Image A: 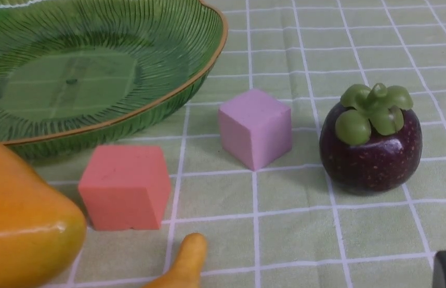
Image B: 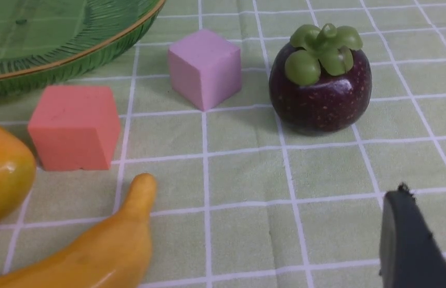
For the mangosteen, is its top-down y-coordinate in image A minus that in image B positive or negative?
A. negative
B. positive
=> B
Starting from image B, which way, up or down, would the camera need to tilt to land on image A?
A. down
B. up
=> B
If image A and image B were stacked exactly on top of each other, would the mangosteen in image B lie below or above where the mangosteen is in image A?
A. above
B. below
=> A
